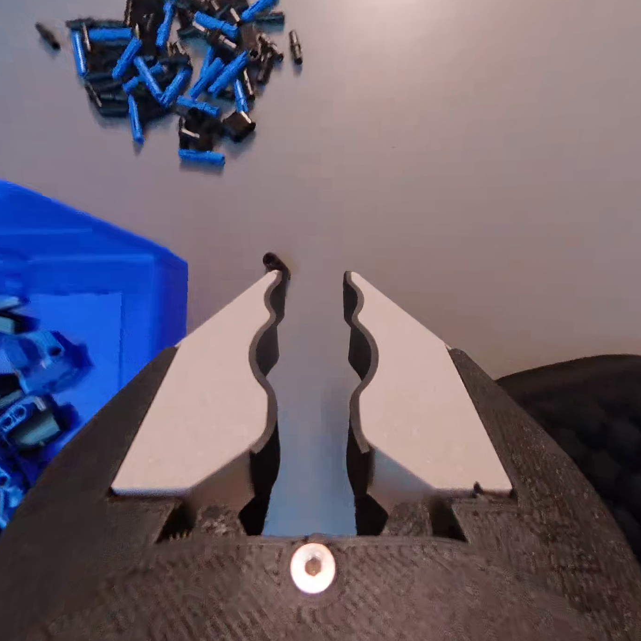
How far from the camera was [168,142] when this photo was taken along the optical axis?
19.8cm

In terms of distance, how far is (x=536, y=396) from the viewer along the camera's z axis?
16.0 centimetres

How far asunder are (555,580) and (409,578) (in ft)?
0.071

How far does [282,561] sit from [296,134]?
192mm

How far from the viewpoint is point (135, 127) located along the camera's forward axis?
194mm

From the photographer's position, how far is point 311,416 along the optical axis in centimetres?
18.3

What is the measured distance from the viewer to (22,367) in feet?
0.610

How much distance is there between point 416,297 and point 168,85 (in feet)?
0.570

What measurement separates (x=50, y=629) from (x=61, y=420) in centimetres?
17.4

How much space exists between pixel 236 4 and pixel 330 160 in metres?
0.099

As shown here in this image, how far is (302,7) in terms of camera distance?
0.196 meters

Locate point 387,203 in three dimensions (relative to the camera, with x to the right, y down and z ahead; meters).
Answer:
(0.033, -0.060, 0.186)

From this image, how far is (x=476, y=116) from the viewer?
18.5cm

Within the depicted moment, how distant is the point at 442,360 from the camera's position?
0.093 meters

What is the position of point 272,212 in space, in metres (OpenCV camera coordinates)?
(-0.025, -0.056, 0.191)

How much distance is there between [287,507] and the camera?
0.181m

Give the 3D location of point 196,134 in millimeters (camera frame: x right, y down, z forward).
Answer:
(-64, -97, 190)

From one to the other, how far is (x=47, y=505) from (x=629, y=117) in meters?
0.258
